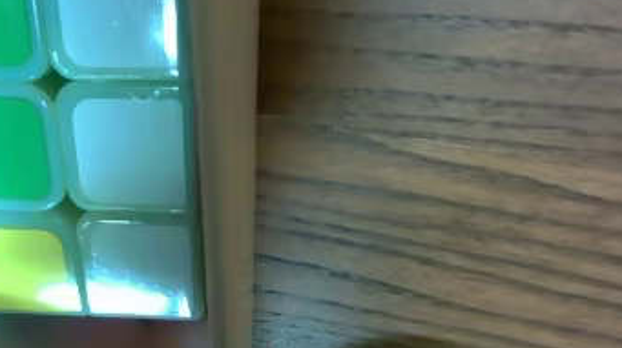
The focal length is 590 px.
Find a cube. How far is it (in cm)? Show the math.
Position in the image: (130, 146)
Endpoints: (64, 146), (194, 146)
Size in pixels = 194 - 64 = 130 px
Physical size: about 1.8 cm
Distance from the camera = focal length * physical size / size in pixels = 590 * 1.8 / 130 = 8.2 cm
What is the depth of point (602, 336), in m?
0.153
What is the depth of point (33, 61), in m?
0.077
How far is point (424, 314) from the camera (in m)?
0.156
